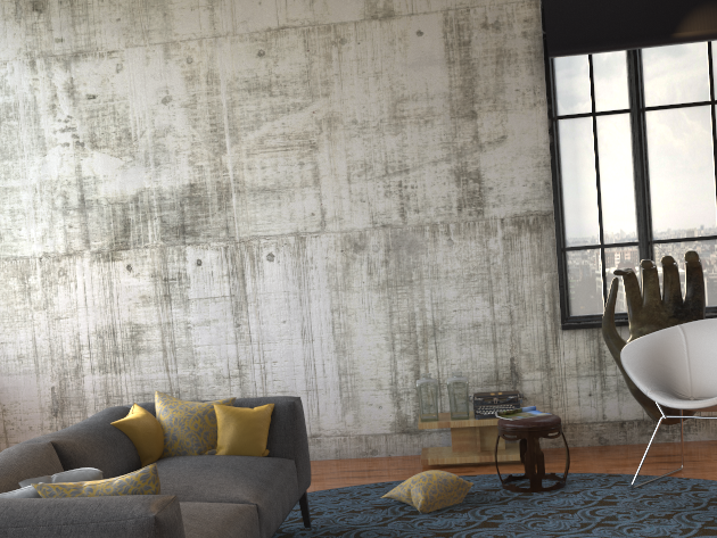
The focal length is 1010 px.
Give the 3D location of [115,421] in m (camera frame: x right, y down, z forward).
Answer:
(-1.35, 0.85, 5.49)

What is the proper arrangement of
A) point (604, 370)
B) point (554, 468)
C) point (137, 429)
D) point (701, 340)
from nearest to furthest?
point (137, 429) → point (701, 340) → point (554, 468) → point (604, 370)

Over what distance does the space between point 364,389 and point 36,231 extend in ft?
10.1

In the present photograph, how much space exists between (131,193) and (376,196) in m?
2.03

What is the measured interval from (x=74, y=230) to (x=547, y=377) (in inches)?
160

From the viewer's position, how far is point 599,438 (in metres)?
8.04

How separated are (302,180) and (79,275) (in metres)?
2.05

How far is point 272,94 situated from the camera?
8.23 metres

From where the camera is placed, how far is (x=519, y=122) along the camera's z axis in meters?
8.07

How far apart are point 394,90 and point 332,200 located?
1.00 m

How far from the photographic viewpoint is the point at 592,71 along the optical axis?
8.12m

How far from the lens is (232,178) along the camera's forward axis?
325 inches

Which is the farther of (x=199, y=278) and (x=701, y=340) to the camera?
(x=199, y=278)

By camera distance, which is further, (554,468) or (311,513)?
(554,468)

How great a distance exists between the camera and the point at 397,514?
6.24 metres

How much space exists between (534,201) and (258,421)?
3.40m

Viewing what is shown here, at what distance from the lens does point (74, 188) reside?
8.38 metres

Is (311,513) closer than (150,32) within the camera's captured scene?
Yes

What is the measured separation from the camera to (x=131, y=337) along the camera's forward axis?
8.34 meters

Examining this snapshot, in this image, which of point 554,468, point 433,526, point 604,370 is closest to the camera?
point 433,526

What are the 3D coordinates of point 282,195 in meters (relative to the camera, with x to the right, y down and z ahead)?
(-0.62, -0.60, 8.23)

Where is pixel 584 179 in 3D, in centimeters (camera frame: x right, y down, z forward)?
(177, -70, 814)

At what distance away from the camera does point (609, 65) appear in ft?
26.6
